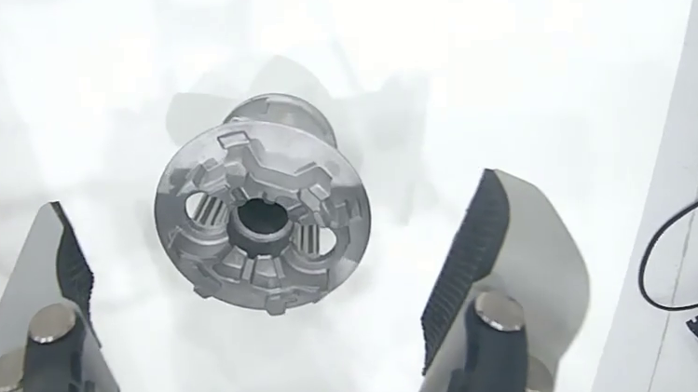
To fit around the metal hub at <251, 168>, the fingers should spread 53 mm.
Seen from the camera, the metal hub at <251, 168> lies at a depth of 109 mm.
